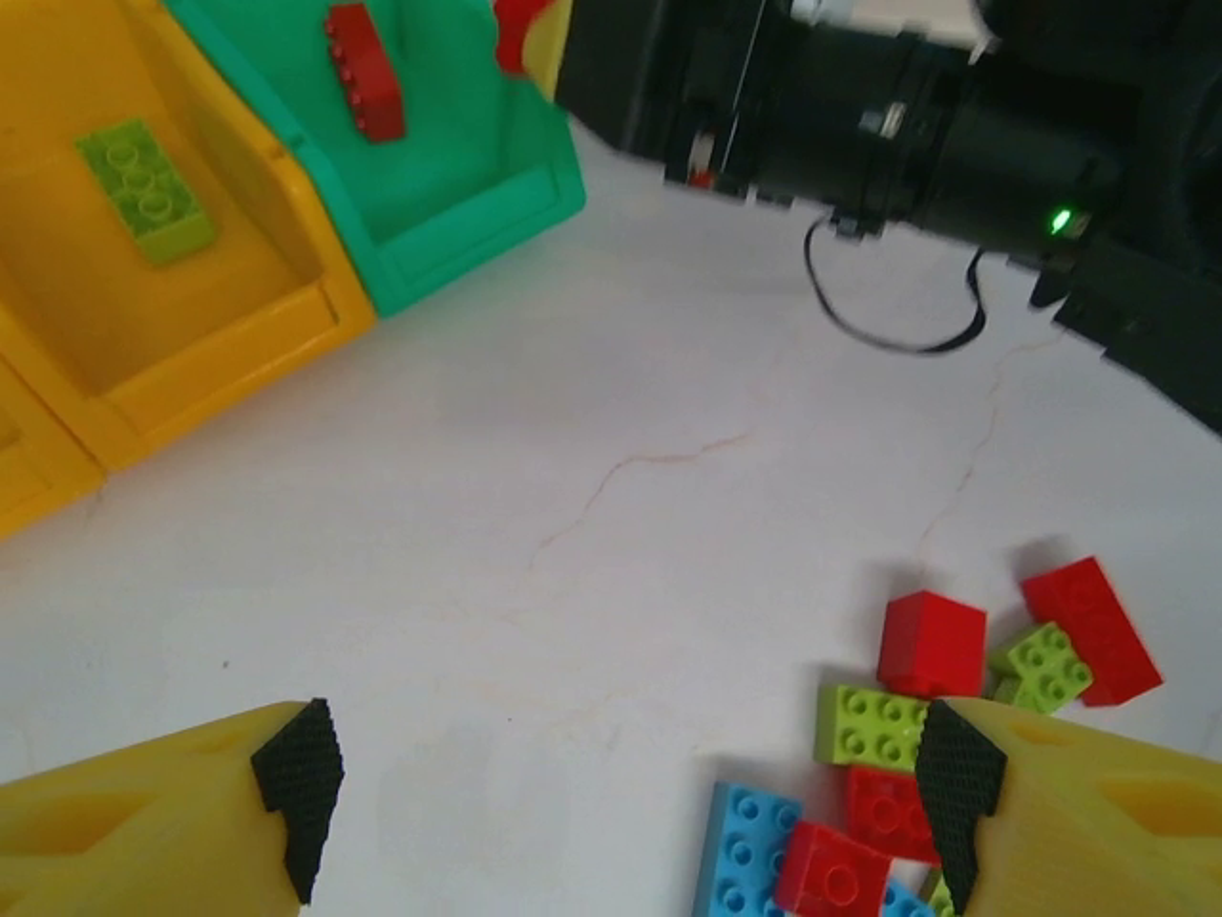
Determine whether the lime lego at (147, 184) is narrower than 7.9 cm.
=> yes
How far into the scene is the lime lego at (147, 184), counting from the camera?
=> 33.6 cm
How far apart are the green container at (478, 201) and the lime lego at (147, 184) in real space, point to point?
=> 15.0 cm
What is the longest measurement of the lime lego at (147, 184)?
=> 6.7 cm
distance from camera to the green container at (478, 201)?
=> 33.8 cm
